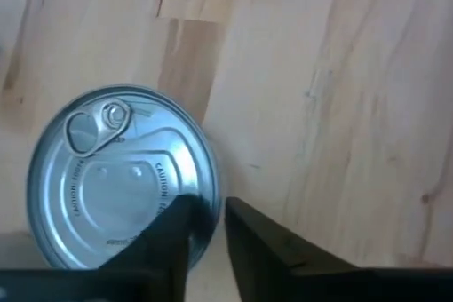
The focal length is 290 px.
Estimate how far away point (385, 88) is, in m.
0.100
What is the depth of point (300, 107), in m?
0.107
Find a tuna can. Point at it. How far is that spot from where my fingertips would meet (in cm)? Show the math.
Where the fingertips would meet: pixel (211, 210), depth ~ 11.0 cm
Tuna can: pixel (123, 154), depth ~ 10.0 cm
Forward = object depth - fingertip depth = 10.0 - 11.0 = -1.0 cm
Right of the fingertips ~ -3.2 cm
Down from the fingertips ~ -2.1 cm
Total distance = sqrt(forward**2 + right**2 + down**2) = sqrt((-1.0)**2 + (-3.2)**2 + (-2.1)**2) = 4.0 cm
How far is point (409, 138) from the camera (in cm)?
9.8
